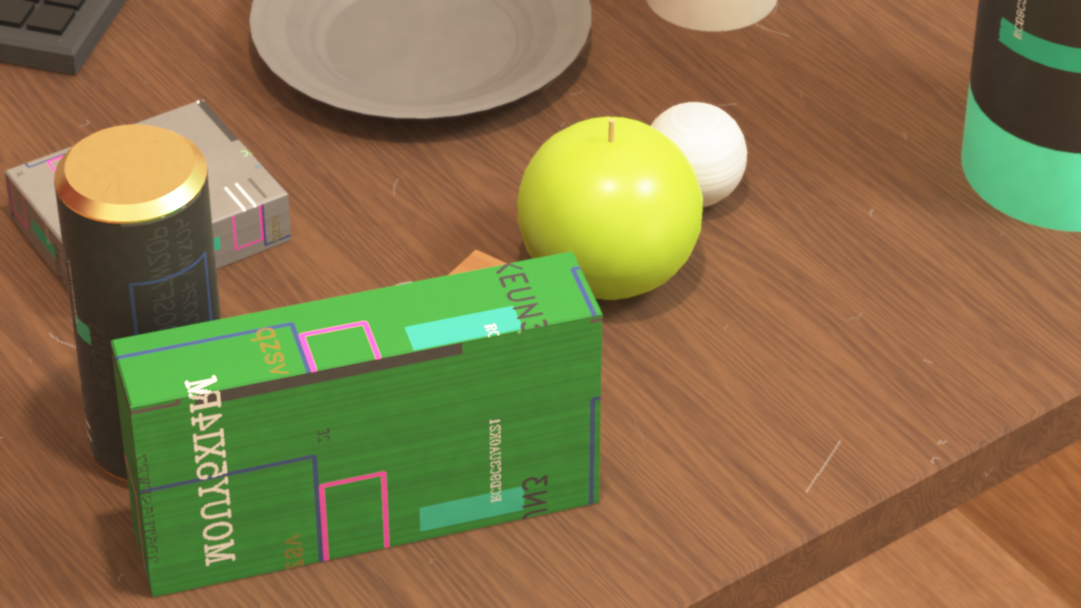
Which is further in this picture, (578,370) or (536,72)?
(536,72)

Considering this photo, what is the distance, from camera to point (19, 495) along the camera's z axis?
1141mm

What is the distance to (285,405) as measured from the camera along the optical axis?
3.479 ft

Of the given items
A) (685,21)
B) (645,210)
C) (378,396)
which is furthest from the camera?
(685,21)

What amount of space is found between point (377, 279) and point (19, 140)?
7.02 inches

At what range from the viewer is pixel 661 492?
1.142m

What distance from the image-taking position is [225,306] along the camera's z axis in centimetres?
122.1

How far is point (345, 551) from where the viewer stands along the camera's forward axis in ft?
3.656

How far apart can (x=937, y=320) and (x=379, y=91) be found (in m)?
0.267

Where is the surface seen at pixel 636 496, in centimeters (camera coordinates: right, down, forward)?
(3.5, 7.1, 114.1)

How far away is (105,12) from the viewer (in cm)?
135.2

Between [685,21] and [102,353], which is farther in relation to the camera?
[685,21]

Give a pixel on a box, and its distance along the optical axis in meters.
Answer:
[361,421], 1.076 meters

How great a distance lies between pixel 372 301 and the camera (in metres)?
1.080

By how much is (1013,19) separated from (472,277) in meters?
0.260

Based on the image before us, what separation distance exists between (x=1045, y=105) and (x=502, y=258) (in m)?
0.224

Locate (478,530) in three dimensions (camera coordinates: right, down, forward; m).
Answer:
(-0.023, 0.083, 1.127)

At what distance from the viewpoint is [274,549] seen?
1.103m
